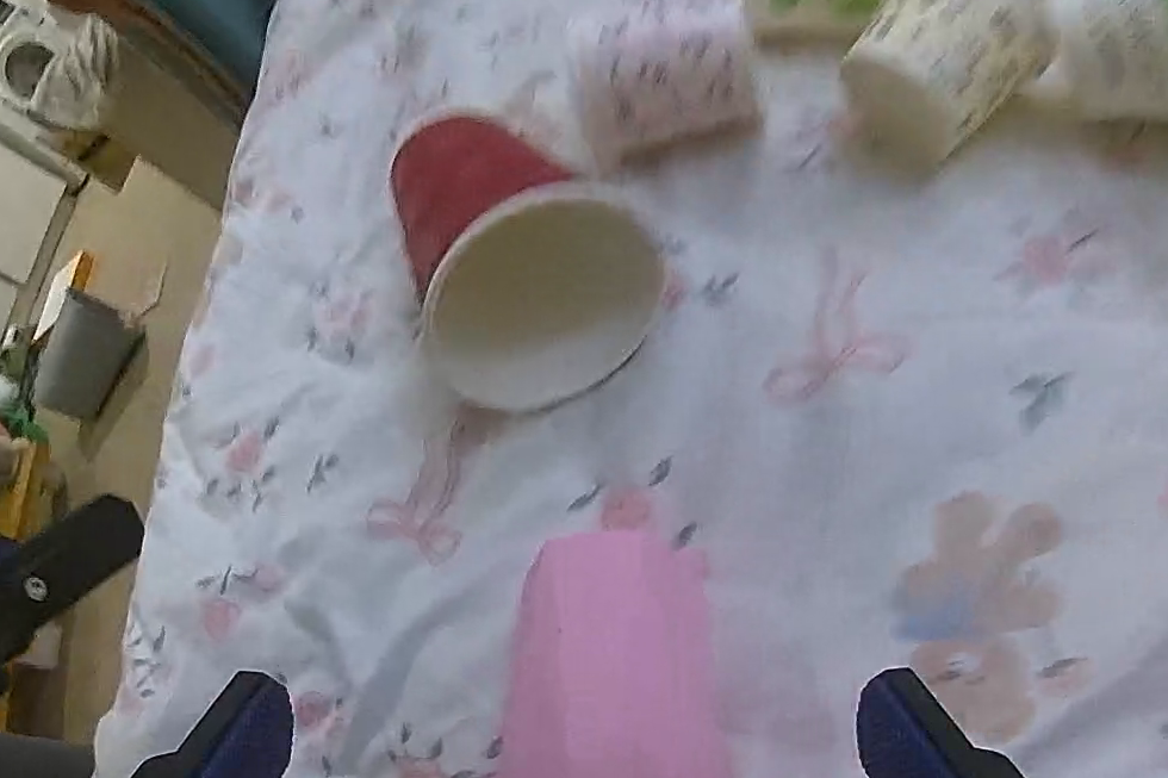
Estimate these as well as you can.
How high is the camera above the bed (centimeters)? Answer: about 22 cm
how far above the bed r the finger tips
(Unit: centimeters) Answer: about 9 cm
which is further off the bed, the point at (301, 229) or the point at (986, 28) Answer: the point at (986, 28)
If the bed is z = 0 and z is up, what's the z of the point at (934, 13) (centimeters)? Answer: about 6 cm
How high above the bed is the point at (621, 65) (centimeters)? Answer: about 6 cm
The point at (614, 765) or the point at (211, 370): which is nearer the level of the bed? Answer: the point at (211, 370)
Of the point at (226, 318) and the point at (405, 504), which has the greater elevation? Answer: the point at (226, 318)
